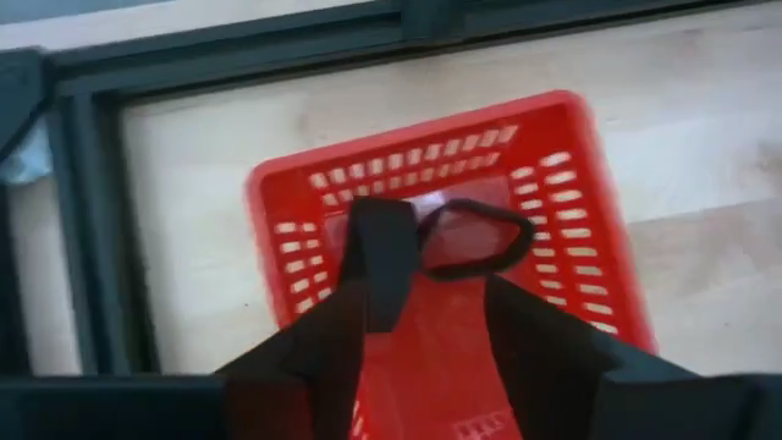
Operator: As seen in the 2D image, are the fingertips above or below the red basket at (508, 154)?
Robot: Below.
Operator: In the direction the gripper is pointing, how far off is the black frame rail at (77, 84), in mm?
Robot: Approx. 71 mm.
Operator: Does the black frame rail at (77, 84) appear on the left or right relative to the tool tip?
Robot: Left.
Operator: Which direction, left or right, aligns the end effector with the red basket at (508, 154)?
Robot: Right.
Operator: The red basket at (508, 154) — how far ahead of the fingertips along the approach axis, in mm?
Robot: Approx. 67 mm.
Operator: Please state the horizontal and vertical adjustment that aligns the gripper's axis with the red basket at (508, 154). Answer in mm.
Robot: Right by 37 mm, then up by 26 mm.
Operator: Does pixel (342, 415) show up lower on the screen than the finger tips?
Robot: Yes.
